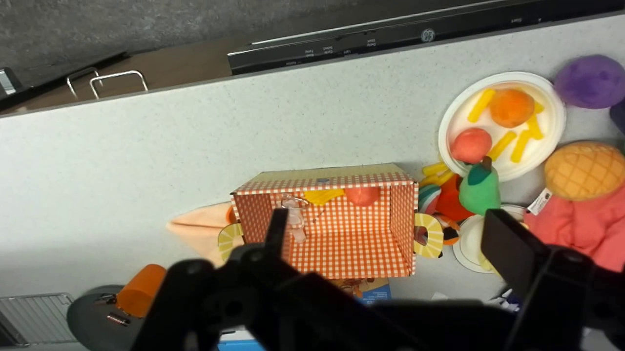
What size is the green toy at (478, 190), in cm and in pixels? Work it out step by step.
True size ≈ 7.6 cm
Edges: (476, 164), (481, 215)
Size in the image = √((481 − 476)² + (215 − 164)²) = 51 px
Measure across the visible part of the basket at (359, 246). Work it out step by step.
True size ≈ 26.1 cm
Edges: (243, 230), (414, 219)
Size in the image = √((414 − 243)² + (230 − 219)²) = 171 px
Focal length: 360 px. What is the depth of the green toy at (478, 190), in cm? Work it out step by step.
Distance from the camera = focal length × true size / size in the image = 360 × 7.6 / 51 = 53.6 cm
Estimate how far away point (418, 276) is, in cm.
71.9
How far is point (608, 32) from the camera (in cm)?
47.2
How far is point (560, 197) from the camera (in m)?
0.535
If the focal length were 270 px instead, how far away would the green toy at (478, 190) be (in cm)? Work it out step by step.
Distance from the camera = focal length × true size / size in the image = 270 × 7.6 / 51 = 40.2 cm
